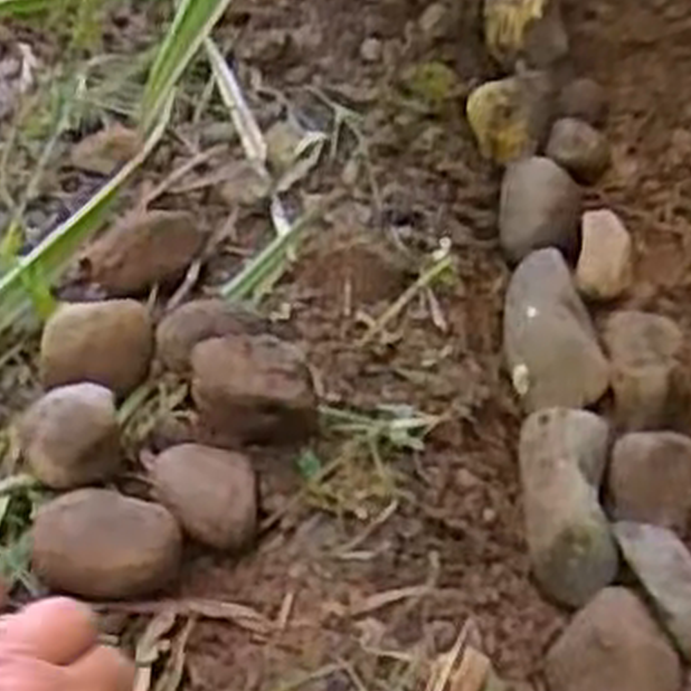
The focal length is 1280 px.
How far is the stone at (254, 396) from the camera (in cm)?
58.5
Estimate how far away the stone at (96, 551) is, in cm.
54.5
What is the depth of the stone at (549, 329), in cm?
63.7
